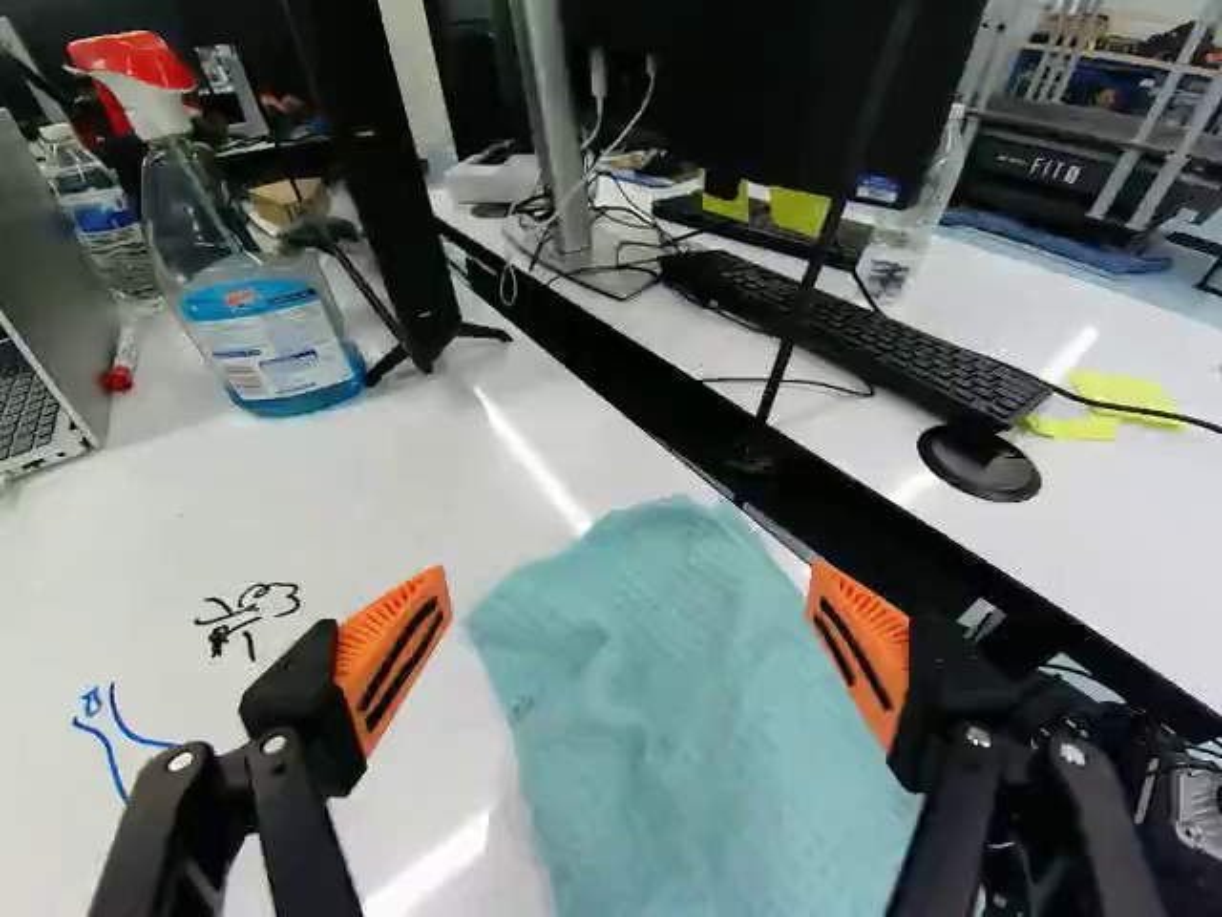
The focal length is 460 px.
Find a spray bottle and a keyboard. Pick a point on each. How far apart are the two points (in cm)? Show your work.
Spray bottle: at (260, 314), depth ≈ 35.6 cm
Keyboard: at (957, 383), depth ≈ 40.0 cm
Offset across the image ≈ 58.1 cm
Depth offset = 40.0 - 35.6 = 4.4 cm
Total distance = √(offset across the image² + depth offset²) = √(58.1² + 4.4²) = 58.3 cm
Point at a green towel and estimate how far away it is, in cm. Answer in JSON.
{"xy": [707, 774], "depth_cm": 19.9}
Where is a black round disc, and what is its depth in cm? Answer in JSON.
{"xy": [986, 467], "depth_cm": 36.3}
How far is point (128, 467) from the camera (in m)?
0.369
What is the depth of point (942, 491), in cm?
35.0
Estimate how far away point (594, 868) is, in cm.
18.9
